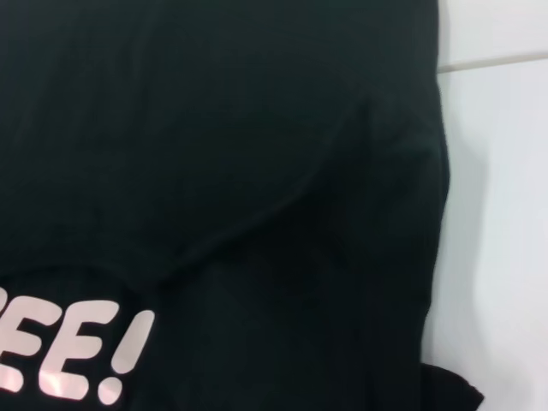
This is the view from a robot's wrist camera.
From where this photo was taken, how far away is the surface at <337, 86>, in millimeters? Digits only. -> 328
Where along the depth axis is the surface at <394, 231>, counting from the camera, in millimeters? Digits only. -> 267
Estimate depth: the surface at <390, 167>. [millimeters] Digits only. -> 284
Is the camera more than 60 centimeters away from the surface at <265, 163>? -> no
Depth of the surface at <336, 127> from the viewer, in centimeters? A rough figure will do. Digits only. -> 31
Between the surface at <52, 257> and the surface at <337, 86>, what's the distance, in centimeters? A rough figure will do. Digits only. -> 21
